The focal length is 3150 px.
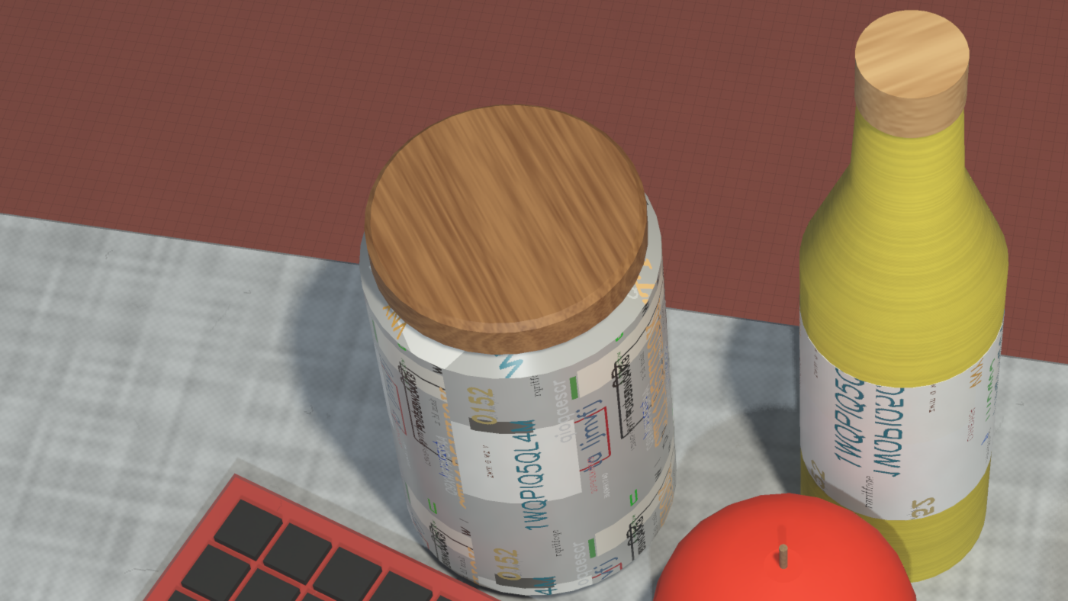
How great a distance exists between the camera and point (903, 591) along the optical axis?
0.94m

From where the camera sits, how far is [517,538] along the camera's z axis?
97.5 cm

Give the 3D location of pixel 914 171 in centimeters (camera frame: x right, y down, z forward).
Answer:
(10.3, -3.5, 84.9)

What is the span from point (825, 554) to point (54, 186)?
133.0cm

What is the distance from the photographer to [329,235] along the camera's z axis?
214.0 centimetres

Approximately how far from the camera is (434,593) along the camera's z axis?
1.00 meters

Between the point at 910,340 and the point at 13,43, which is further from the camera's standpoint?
the point at 13,43

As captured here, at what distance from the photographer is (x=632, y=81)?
2.20 metres

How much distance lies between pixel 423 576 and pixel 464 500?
0.05m

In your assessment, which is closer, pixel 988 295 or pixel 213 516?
pixel 988 295

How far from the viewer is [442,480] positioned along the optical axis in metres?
0.96

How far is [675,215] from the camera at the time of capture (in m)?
2.13

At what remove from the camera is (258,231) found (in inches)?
84.49

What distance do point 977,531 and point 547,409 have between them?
0.17 meters

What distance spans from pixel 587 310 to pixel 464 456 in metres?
0.08

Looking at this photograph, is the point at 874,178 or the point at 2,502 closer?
the point at 874,178

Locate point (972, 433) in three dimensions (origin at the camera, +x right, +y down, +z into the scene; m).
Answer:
(0.132, 0.040, 0.945)
